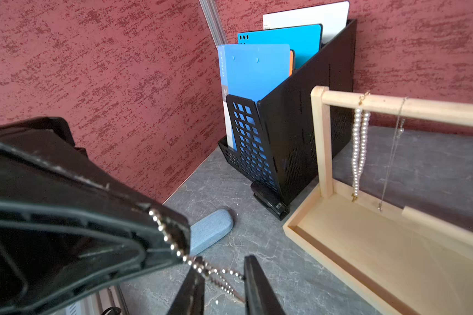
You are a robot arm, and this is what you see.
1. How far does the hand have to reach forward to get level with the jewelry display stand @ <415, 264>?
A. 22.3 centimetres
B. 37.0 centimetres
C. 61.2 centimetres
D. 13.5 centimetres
D.
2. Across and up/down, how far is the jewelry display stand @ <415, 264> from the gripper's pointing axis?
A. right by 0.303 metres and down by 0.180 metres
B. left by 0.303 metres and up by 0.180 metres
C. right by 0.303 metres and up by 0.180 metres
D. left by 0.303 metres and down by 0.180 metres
A.
